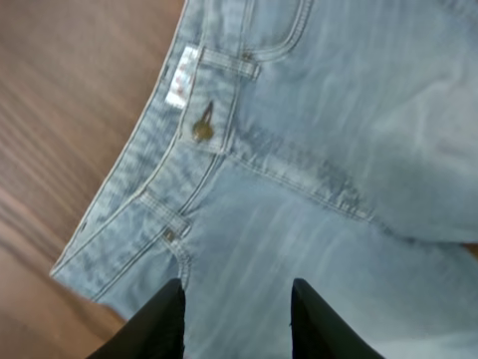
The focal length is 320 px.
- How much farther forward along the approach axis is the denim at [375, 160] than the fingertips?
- 0.231 meters
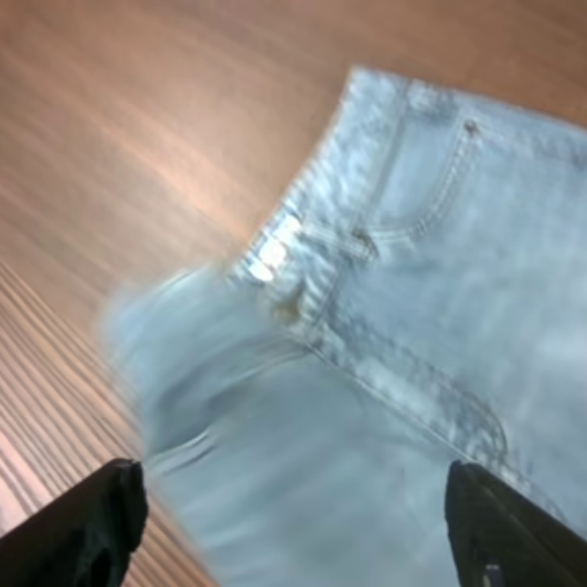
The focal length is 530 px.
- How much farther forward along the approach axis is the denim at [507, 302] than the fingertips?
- 0.245 meters
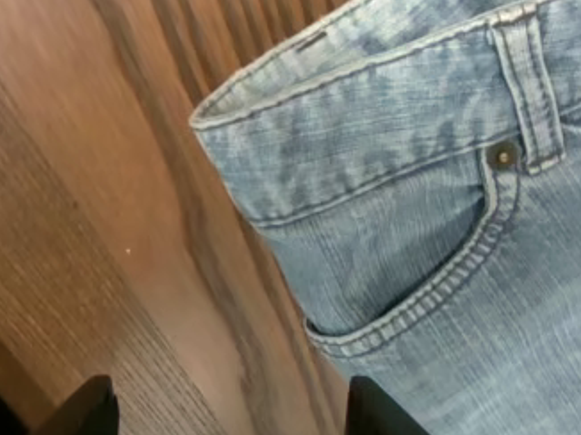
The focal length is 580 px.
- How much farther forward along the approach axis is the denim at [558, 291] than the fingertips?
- 0.108 meters
